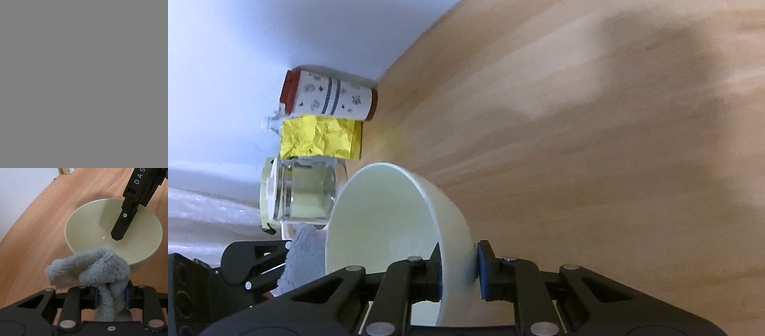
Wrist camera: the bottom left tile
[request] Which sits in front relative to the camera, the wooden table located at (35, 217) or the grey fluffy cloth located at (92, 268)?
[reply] The grey fluffy cloth is the nearer one.
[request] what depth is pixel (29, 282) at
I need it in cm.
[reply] Its depth is about 32.3 cm.
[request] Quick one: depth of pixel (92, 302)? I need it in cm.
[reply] Looks like 9.9 cm.
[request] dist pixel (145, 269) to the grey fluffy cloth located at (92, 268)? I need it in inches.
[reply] Looks like 8.5 in.
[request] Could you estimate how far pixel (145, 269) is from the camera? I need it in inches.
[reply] It's roughly 11.4 in from the lens.
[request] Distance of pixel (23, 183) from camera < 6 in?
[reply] no
